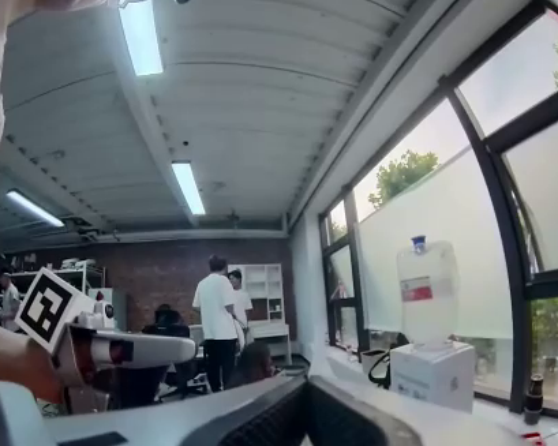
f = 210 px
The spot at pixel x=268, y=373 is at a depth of 1.22 m.
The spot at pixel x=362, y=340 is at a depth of 1.96 m.
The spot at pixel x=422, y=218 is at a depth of 1.46 m.
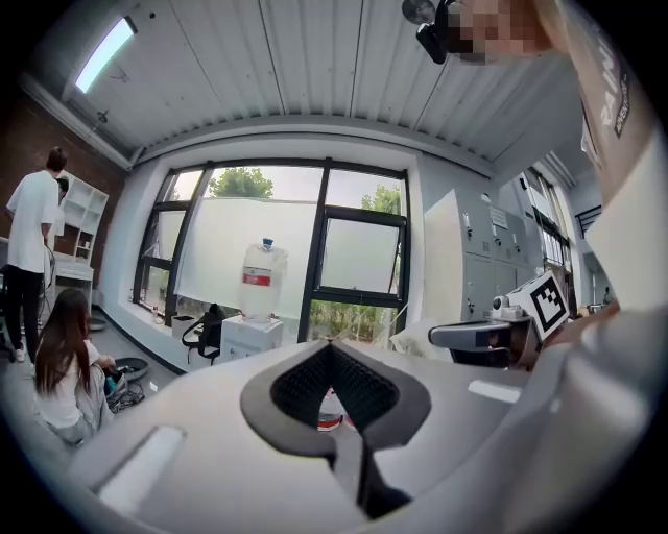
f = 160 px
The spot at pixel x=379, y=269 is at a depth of 1.66 m.
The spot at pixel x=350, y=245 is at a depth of 1.64 m.
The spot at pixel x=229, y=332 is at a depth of 0.78 m.
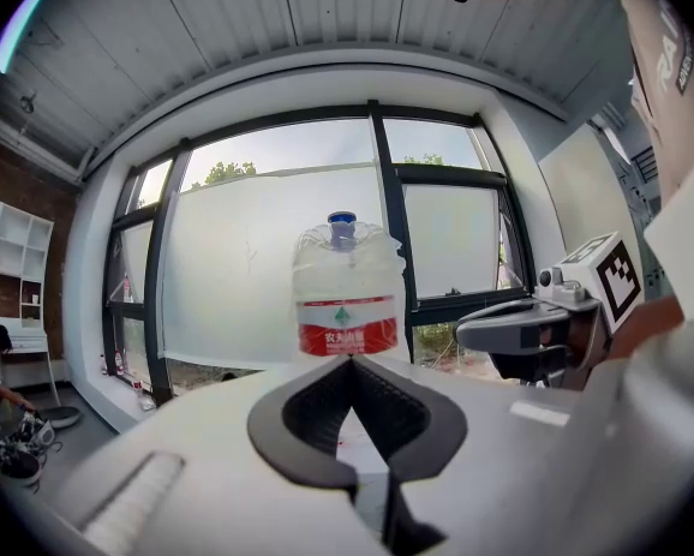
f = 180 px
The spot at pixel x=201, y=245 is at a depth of 1.06 m.
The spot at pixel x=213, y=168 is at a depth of 1.13 m.
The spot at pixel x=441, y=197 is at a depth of 1.04 m.
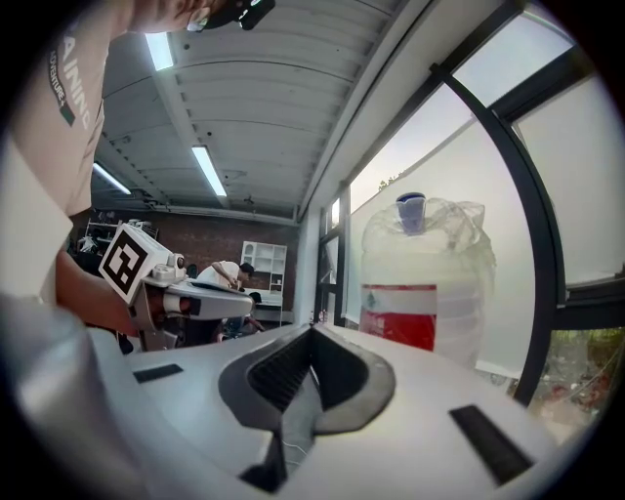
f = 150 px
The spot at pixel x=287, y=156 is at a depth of 2.00 m.
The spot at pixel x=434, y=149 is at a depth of 0.70 m.
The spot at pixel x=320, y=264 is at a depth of 2.68 m.
